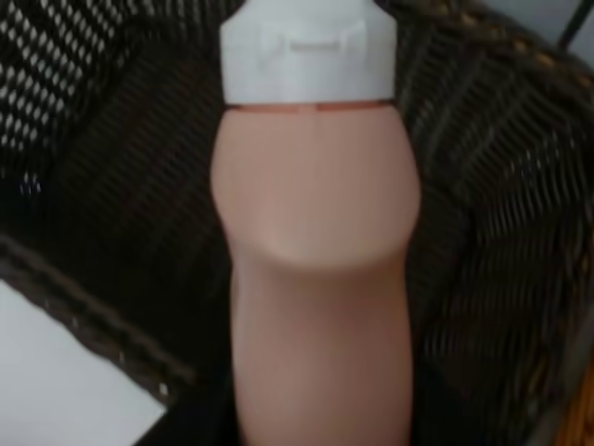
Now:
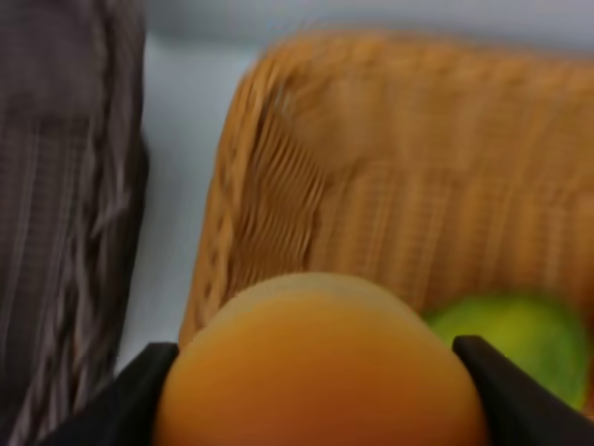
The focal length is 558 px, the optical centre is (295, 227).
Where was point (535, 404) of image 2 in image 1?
on the gripper
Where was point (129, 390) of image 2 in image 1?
on the gripper
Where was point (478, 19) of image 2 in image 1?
out of view
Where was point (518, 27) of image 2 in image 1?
out of view
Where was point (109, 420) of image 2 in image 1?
on the gripper
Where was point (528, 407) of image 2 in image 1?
on the gripper
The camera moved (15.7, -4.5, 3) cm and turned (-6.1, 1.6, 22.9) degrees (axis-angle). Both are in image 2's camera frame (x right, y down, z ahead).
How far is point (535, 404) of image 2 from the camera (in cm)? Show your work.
In image 1: it moves with the camera, so can't triangulate
Estimated depth ≈ 9.9 cm
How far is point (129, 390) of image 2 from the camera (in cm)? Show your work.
In image 1: it moves with the camera, so can't triangulate
Estimated depth ≈ 10.3 cm
